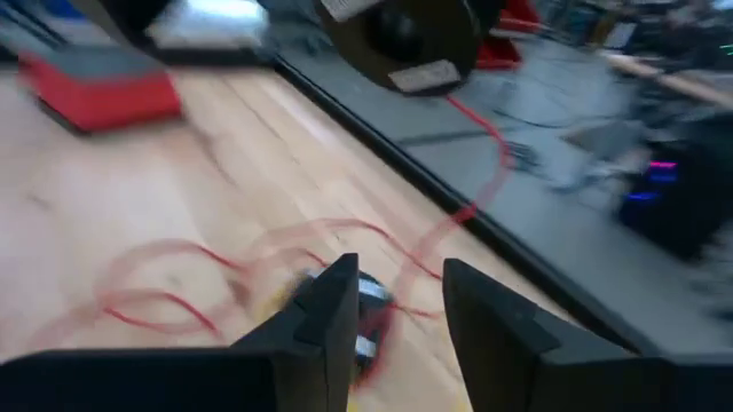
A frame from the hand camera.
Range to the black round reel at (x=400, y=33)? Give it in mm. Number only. 131
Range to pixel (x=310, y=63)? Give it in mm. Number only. 3120
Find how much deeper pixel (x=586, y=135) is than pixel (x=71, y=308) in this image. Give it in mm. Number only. 2857
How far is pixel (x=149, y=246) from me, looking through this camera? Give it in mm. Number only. 268
